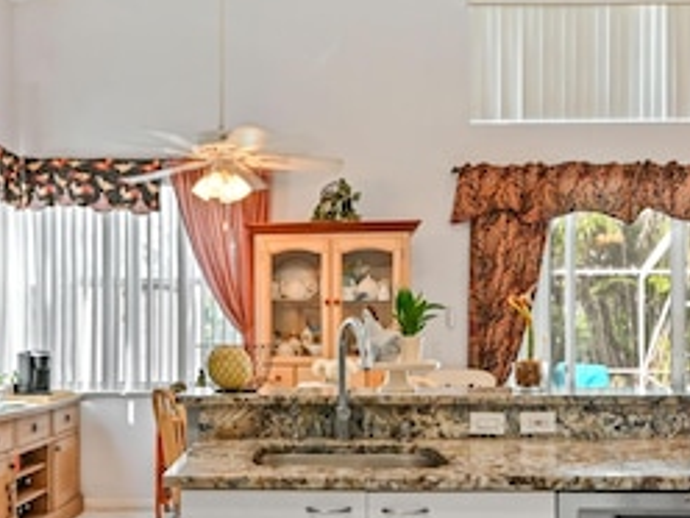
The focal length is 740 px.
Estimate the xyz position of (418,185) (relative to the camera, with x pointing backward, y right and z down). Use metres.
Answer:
(-5.00, 0.46, -0.45)

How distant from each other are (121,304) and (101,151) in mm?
1046

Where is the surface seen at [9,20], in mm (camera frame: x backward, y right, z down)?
(-4978, -2281, -1573)

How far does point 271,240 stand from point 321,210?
373 millimetres

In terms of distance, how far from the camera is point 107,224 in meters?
5.02

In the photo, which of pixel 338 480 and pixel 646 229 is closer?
pixel 338 480

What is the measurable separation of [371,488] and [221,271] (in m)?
3.38

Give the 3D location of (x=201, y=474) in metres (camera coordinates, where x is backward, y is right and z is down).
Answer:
(-1.67, -0.34, 0.52)

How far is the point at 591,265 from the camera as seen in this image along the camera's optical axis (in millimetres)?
5123

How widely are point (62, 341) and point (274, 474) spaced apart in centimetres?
366

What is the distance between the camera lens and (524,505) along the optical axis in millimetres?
1714

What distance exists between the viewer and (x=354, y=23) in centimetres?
512

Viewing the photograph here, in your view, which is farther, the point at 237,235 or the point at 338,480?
the point at 237,235

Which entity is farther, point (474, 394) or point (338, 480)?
point (474, 394)

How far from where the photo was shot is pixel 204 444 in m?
2.15

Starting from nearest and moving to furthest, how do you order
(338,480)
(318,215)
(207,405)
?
(338,480)
(207,405)
(318,215)

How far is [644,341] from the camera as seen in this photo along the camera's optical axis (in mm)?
5102

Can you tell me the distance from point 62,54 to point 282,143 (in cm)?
163

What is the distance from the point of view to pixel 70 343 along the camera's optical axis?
4.88 m

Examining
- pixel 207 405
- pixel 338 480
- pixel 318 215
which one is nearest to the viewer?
pixel 338 480

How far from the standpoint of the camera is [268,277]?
183 inches

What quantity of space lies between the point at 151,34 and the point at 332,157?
58.7 inches

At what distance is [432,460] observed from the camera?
7.10ft
